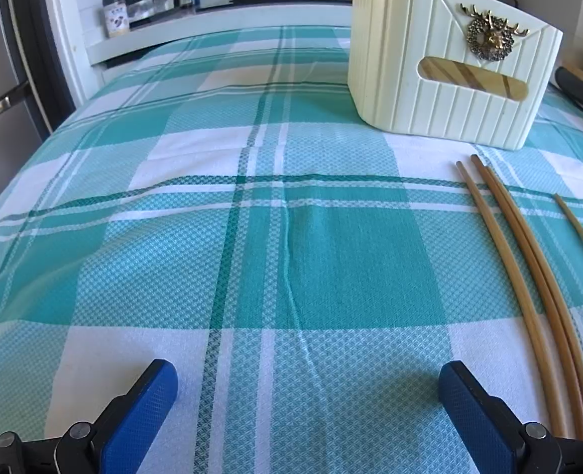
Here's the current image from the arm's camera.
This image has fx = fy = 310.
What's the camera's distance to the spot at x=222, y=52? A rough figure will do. About 0.42 m.
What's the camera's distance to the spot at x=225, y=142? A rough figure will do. About 0.22 m.
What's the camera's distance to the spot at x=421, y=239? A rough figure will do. About 0.15 m.
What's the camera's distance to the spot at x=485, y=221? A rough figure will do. About 0.16 m.
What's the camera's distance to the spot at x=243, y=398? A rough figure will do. About 0.10 m.
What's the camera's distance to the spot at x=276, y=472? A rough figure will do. About 0.08 m.
